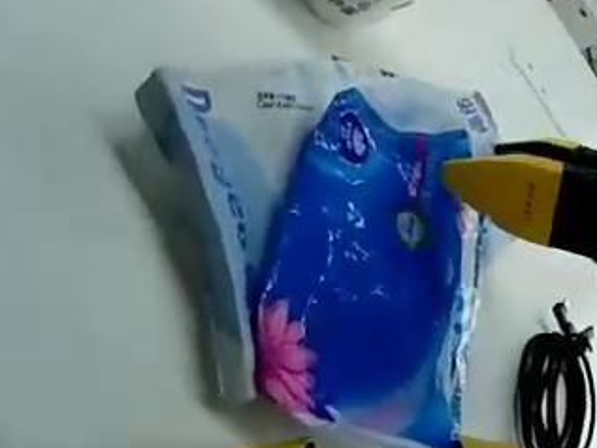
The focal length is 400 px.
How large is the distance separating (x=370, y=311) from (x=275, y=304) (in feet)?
0.110

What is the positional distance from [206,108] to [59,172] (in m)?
0.054

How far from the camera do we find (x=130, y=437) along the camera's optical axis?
102 mm

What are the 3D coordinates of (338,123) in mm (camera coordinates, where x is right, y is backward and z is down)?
(15, -155, -40)

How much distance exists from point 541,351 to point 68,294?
0.256 meters

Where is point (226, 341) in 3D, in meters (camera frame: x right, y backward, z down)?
(-0.022, -0.113, 0.034)

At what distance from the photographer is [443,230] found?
15.4 cm

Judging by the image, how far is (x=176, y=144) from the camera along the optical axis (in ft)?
0.368

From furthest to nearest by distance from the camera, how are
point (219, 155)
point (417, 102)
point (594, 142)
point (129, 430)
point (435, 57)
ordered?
point (594, 142), point (435, 57), point (417, 102), point (219, 155), point (129, 430)

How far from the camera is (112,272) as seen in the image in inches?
4.58

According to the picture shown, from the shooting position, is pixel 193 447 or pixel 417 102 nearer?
pixel 193 447

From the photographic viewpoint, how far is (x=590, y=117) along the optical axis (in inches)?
20.41

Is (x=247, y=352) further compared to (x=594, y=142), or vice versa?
(x=594, y=142)

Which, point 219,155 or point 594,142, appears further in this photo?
point 594,142

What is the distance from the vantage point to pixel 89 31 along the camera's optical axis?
13.3 centimetres

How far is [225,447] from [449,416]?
0.079 metres

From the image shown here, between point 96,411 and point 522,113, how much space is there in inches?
15.23

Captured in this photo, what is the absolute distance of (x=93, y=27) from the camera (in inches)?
5.30

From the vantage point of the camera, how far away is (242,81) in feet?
0.481

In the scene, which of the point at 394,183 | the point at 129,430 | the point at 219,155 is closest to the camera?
the point at 129,430

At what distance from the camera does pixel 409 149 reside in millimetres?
162

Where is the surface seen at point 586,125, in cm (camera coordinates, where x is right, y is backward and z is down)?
(42.8, -48.2, -16.8)

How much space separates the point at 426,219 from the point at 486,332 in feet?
0.302
